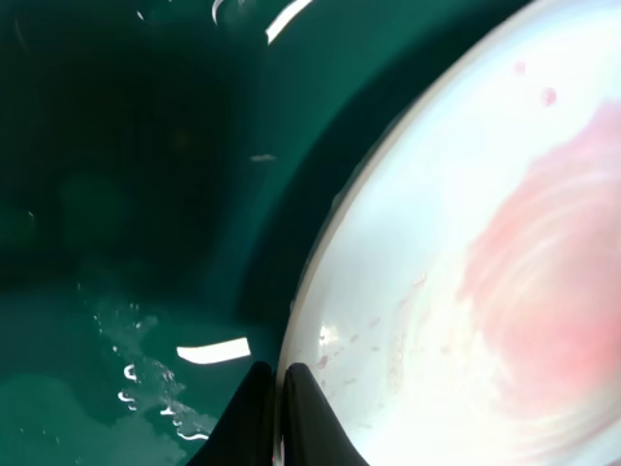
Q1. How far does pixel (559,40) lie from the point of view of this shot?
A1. 10.4 cm

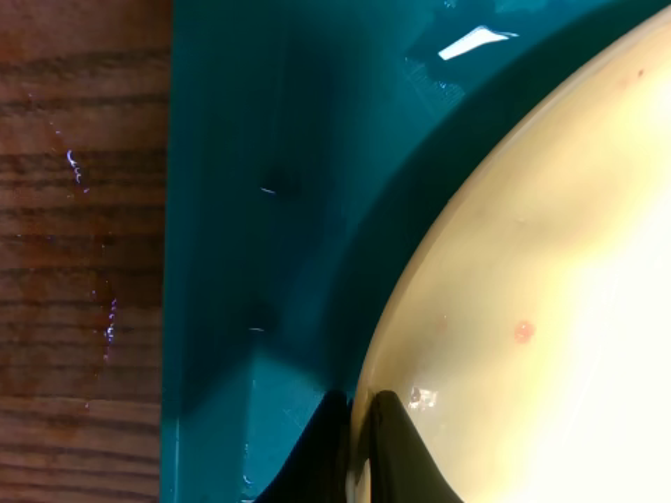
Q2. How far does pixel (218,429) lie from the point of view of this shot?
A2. 10.2 cm

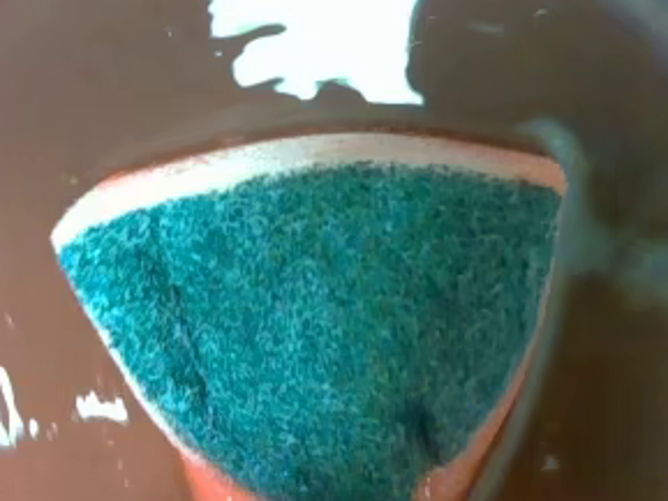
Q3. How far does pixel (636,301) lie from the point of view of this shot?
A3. 10.5 cm

